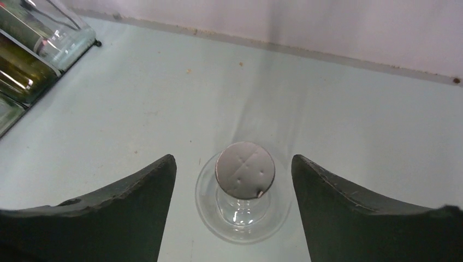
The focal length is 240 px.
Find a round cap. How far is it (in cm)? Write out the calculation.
Pixel: (245, 165)
Endpoints: (224, 150), (266, 191)
Apparent size = sqrt((266 - 224)^2 + (191 - 150)^2) = 59 px
Actual size: about 3.2 cm
Distance from the camera = focal length * actual size / apparent size = 240 * 3.2 / 59 = 13.0 cm
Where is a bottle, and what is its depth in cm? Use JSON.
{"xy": [47, 27], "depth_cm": 34.8}
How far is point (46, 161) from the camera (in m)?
0.374
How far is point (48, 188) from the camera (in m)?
0.358
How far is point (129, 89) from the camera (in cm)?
42.0
